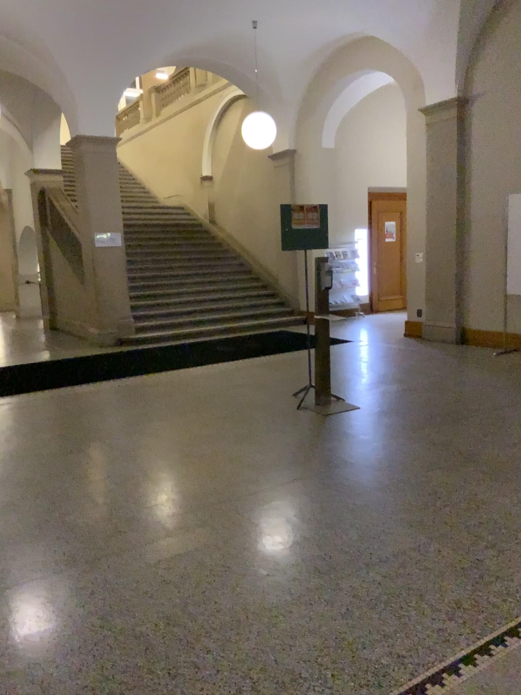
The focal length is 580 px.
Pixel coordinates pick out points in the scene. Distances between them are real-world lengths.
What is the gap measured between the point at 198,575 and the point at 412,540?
3.36 ft

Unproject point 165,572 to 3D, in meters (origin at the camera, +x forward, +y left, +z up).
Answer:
(2.56, 0.41, -1.03)

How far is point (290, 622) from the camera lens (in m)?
2.19

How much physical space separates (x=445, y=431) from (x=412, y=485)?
108cm

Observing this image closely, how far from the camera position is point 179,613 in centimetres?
227

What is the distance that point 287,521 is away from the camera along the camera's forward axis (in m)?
3.02

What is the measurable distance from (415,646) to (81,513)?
6.37ft

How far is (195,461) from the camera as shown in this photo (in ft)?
13.0

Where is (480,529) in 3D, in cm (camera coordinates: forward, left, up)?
(283, -108, -92)

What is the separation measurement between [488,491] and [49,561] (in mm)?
2327

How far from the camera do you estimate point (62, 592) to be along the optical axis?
8.06 ft

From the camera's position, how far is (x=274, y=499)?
329 cm

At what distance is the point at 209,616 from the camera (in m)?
2.24

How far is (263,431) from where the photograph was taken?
14.9 feet

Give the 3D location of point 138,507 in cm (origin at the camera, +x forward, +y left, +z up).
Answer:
(326, 68, -94)

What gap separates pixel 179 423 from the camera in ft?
16.0
